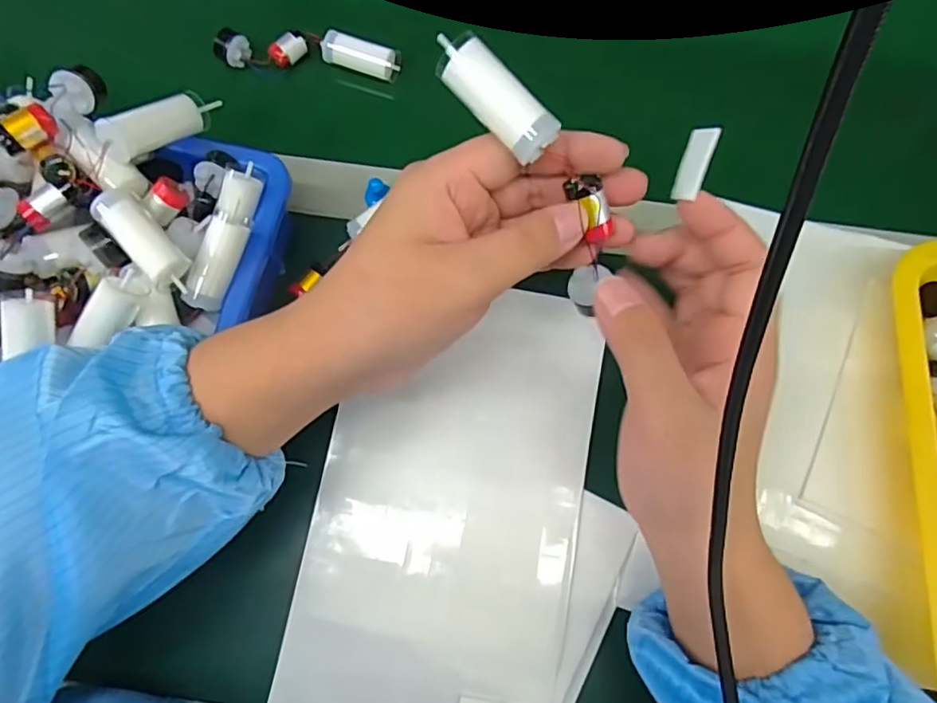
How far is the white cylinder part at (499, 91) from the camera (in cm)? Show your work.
Edge pixels: (436, 35), (545, 148)
True span ~ 6.1 cm
Apparent span = sqrt((545 - 436)**2 + (148 - 35)**2) = 157 px
Focal length ~ 600 px
Distance from the camera = focal length * true span / apparent span = 600 * 6.1 / 157 = 23.3 cm
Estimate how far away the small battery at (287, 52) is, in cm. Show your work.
Edge pixels: (271, 62), (302, 35)
True span ~ 2.9 cm
Apparent span = sqrt((302 - 271)**2 + (62 - 35)**2) = 41 px
Distance from the camera = focal length * true span / apparent span = 600 * 2.9 / 41 = 42.4 cm
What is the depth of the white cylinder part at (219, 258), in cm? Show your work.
Edge pixels: (231, 221), (196, 308)
True span ~ 4.9 cm
Apparent span = sqrt((231 - 196)**2 + (308 - 221)**2) = 94 px
Distance from the camera = focal length * true span / apparent span = 600 * 4.9 / 94 = 31.3 cm
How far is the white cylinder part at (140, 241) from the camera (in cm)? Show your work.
Edge pixels: (99, 194), (186, 291)
True span ~ 6.4 cm
Apparent span = sqrt((186 - 99)**2 + (291 - 194)**2) = 130 px
Distance from the camera = focal length * true span / apparent span = 600 * 6.4 / 130 = 29.5 cm
